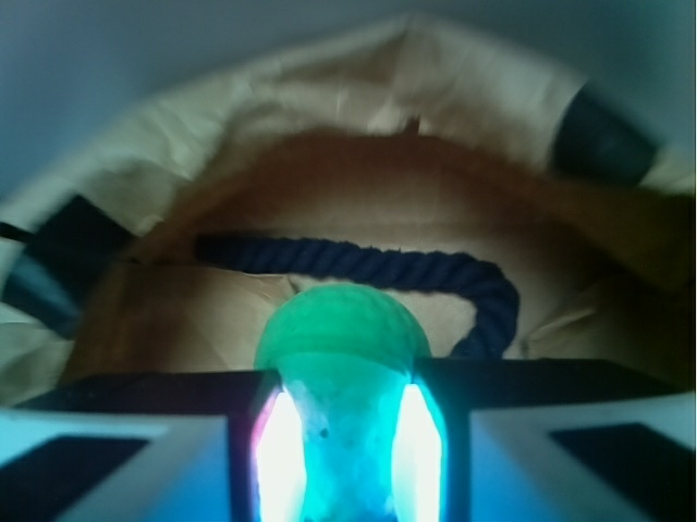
- how far away is pixel x=150, y=63 from the camera in this shot
A rough figure will do. Reply in plain English.
- Approximately 17 cm.
- Say the depth of pixel x=327, y=228. A rough figure will do. Reply in plain English.
- The camera is 17 cm from pixel x=327, y=228.
- So how far away from us is pixel x=135, y=156 in this picture? A rough figure will do. Reply in plain English.
- Around 9 cm.
- How much farther away does pixel x=132, y=92 sit than pixel x=479, y=61? A rough figure will do. Reply in plain English.
- That's about 10 cm.
- What's the distance to pixel x=390, y=197 from the camera position? A rough figure will do. Reply in plain English.
- I'd say 16 cm.
